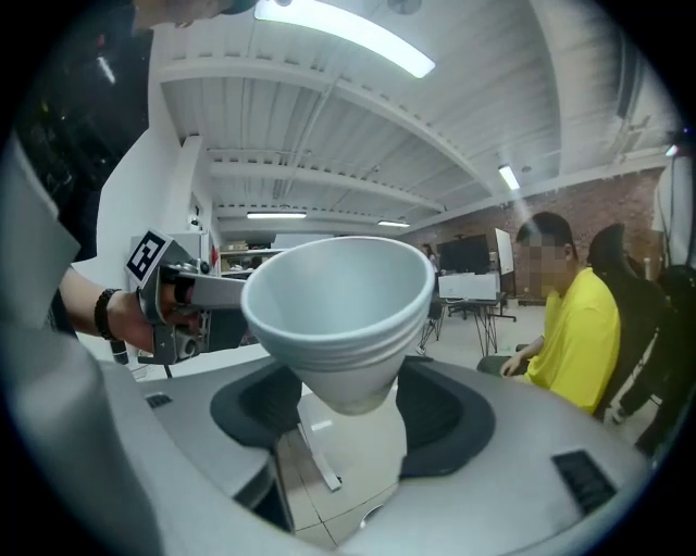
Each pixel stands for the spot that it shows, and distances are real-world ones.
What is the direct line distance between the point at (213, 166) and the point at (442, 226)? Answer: It comes to 5.60 meters.
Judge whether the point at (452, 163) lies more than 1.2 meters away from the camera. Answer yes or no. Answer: Yes.
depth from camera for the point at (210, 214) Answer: 1.96 meters or so.
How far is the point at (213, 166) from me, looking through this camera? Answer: 1.74 meters, roughly.
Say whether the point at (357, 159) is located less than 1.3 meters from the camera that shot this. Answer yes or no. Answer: No.
